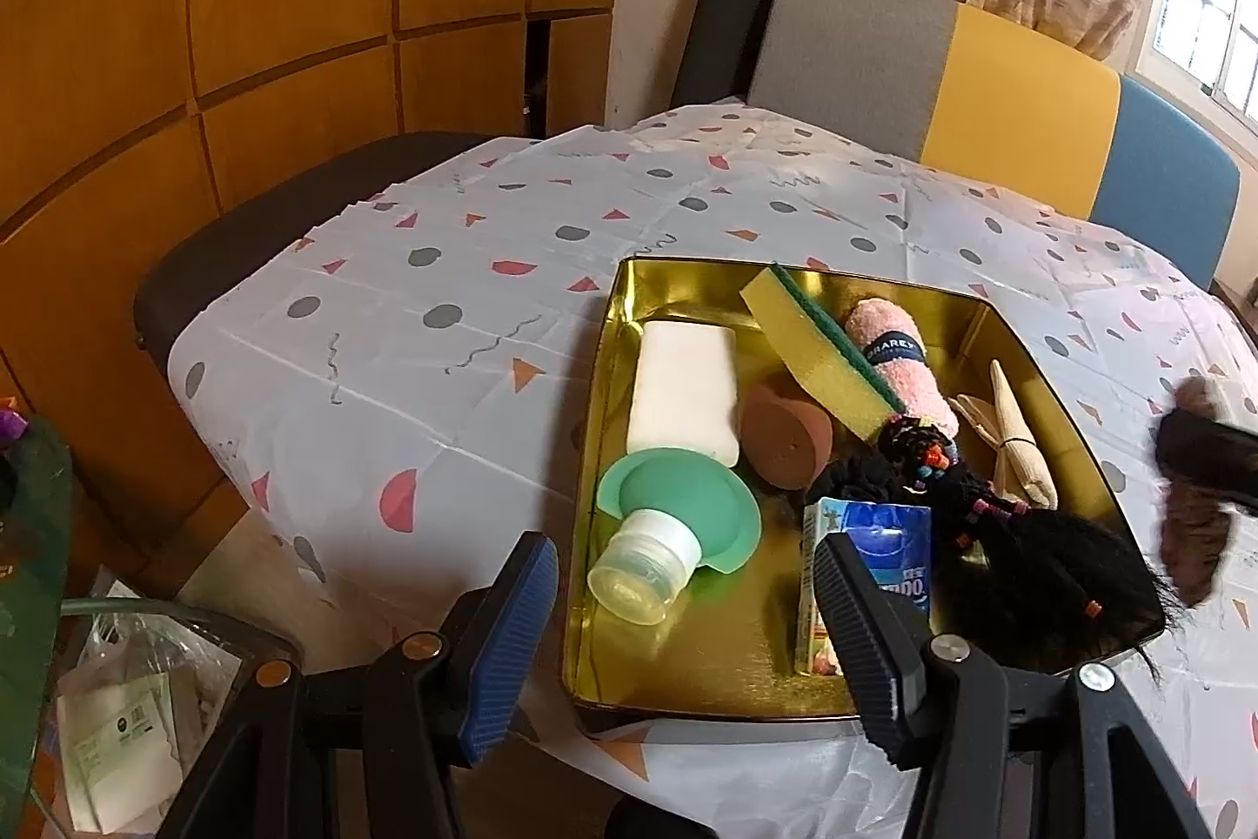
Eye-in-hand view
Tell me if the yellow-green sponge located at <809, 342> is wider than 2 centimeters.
yes
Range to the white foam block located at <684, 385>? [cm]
29.3
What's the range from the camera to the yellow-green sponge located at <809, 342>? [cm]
25.1
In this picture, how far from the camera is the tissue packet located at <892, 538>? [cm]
20.4
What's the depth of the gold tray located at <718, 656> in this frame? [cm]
20.7
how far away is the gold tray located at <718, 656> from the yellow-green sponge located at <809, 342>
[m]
0.149
